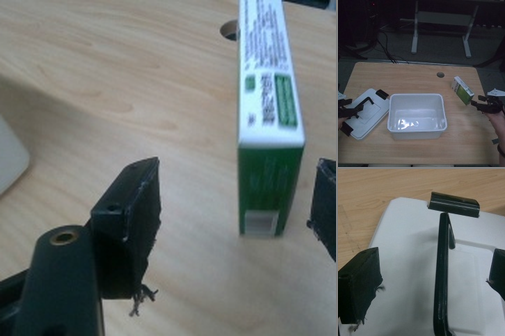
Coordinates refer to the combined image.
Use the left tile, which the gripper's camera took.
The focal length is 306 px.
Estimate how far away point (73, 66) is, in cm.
32.5
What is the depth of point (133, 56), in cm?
33.0
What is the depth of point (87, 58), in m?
0.334
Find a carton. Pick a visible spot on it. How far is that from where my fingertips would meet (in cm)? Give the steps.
Where the fingertips would meet: pixel (230, 185), depth ~ 11.2 cm
Carton: pixel (269, 118), depth ~ 13.2 cm
Forward = object depth - fingertip depth = 13.2 - 11.2 = 2.0 cm
Right of the fingertips ~ 1.8 cm
Down from the fingertips ~ -2.8 cm
Straight-line distance = sqrt(forward**2 + right**2 + down**2) = sqrt(2.0**2 + 1.8**2 + (-2.8)**2) = 3.9 cm
